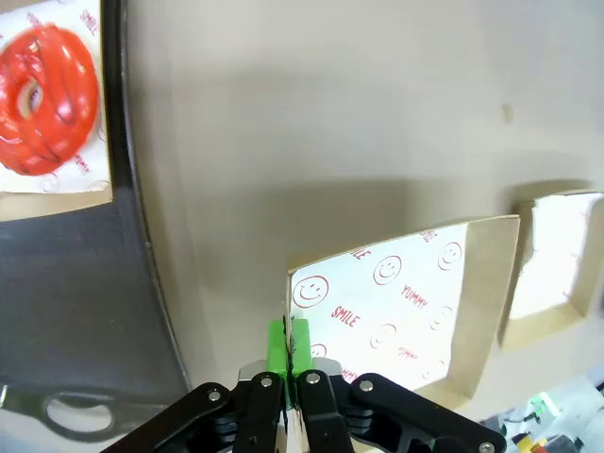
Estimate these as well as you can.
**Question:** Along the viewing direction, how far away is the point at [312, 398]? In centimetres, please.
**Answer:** 8.8 centimetres

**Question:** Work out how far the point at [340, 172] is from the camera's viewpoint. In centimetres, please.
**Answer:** 22.2 centimetres

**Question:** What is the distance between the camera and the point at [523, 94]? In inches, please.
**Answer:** 8.4 inches

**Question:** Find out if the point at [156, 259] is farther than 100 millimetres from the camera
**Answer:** yes

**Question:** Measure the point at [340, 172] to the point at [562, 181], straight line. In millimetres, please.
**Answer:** 218 millimetres

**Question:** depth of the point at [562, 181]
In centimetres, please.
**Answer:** 24.5 centimetres

